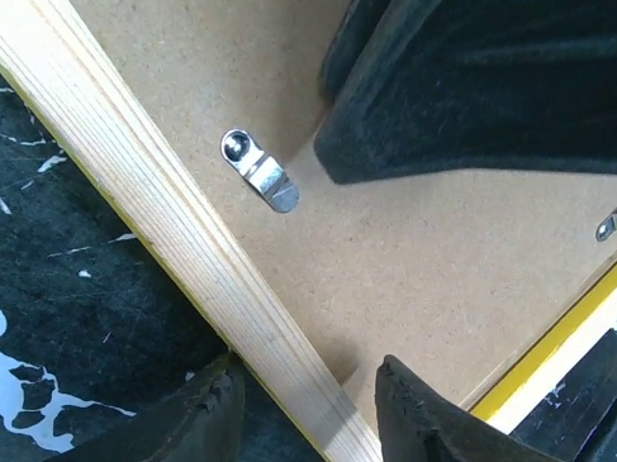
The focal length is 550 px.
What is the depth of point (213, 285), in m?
0.118
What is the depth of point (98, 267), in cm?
12.4
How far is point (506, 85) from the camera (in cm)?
8.7
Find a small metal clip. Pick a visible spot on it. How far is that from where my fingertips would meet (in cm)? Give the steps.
Where the fingertips would meet: at (305, 363), depth ≈ 14.9 cm
Small metal clip: at (255, 165), depth ≈ 12.5 cm
Forward = object depth − fingertip depth = 12.5 − 14.9 = -2.4 cm
Right of the fingertips ≈ -1.1 cm
Down from the fingertips ≈ -4.8 cm
Total distance = √(forward² + right² + down²) = √((-2.4)² + (-1.1)² + (-4.8)²) = 5.5 cm
